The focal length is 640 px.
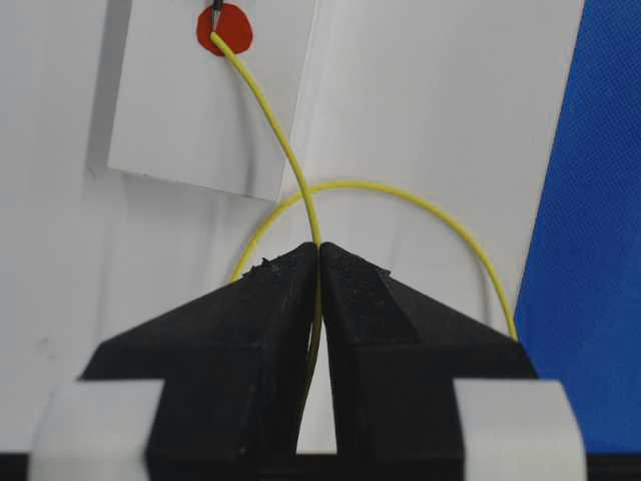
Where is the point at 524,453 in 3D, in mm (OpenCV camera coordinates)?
(21, 22, 63)

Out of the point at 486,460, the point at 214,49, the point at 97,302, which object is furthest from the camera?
the point at 97,302

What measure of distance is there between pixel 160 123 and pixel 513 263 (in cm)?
12.8

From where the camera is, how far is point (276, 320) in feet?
0.299

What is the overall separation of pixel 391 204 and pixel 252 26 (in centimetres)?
7.4

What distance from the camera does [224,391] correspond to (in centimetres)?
6.8

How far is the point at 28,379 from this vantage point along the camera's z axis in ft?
0.723

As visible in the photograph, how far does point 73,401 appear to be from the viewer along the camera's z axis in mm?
67

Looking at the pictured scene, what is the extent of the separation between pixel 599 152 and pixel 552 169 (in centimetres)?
1.7

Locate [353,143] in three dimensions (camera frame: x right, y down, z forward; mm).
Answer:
(15, -31, 214)

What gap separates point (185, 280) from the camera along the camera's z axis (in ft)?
0.714

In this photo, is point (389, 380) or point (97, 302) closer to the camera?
point (389, 380)

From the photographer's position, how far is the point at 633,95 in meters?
0.219

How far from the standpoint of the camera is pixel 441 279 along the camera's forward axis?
0.222 m

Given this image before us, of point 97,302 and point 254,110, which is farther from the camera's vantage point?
point 97,302

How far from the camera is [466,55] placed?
0.211 m

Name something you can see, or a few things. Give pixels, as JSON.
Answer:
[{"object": "thin yellow solder", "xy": [280, 140]}]
